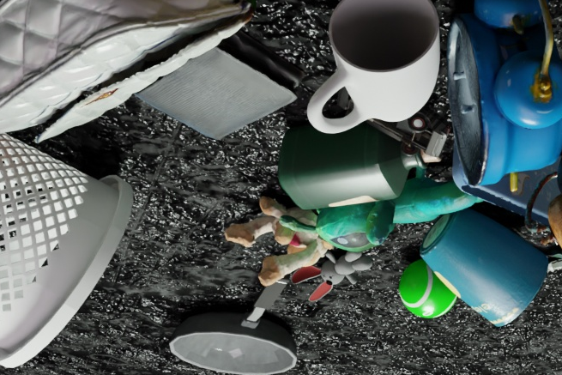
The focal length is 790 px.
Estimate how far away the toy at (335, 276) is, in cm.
89.4
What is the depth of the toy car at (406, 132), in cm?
61.0
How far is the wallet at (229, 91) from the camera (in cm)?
62.0
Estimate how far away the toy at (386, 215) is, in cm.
71.7
